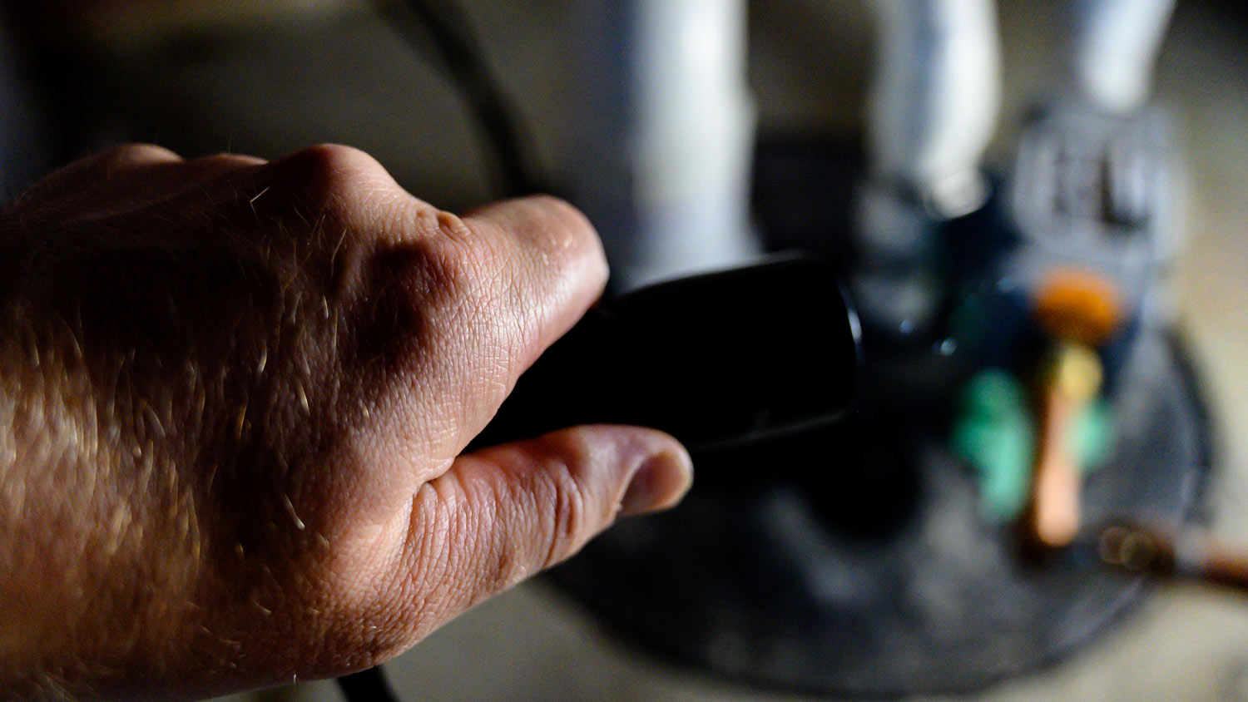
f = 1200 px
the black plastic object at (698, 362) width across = 40 mm
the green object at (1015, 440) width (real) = 60 mm
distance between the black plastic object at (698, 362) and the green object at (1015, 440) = 221 mm
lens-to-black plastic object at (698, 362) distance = 273 mm
